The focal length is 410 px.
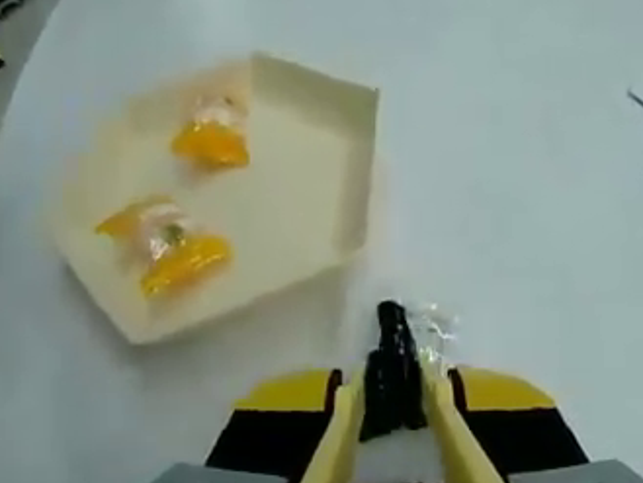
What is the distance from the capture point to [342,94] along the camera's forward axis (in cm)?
25.5

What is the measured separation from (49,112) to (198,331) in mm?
329

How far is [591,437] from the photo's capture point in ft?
0.469

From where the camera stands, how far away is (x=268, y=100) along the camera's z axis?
0.957ft

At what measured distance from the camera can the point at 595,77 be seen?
0.938 ft

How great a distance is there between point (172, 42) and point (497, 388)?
0.452 metres

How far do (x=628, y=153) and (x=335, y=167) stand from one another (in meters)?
0.211

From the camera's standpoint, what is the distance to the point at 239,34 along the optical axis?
38.7 centimetres

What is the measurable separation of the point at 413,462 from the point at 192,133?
0.221m

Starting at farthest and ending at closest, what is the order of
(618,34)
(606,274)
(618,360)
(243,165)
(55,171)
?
1. (618,34)
2. (55,171)
3. (243,165)
4. (606,274)
5. (618,360)

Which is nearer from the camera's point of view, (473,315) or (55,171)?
(473,315)

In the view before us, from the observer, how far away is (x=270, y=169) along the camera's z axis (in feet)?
0.839

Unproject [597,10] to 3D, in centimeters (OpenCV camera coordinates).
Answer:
(33.1, -28.1, 36.6)

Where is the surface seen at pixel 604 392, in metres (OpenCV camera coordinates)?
(0.128, 0.077, 0.153)

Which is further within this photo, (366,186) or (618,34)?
(618,34)

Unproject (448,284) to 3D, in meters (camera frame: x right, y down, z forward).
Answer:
(0.063, 0.023, 0.201)

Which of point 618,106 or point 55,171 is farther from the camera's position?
point 55,171

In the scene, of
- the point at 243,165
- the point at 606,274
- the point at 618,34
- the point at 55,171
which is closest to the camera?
the point at 606,274

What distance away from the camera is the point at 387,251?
217 mm

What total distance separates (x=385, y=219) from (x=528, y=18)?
0.316 meters

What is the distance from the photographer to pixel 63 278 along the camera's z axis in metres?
0.235

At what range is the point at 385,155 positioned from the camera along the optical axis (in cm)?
25.8

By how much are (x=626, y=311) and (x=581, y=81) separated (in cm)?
21.9
